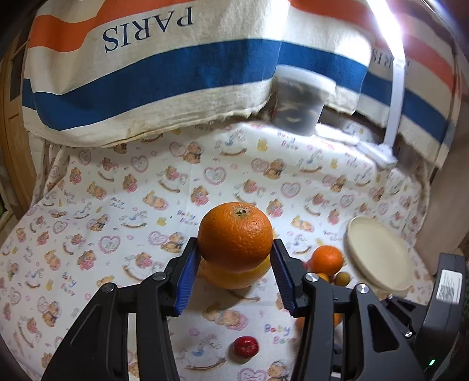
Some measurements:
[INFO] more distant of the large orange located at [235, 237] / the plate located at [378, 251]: The plate.
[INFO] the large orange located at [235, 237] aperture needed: 4.5 cm.
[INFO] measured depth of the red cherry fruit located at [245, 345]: 12.4 cm.
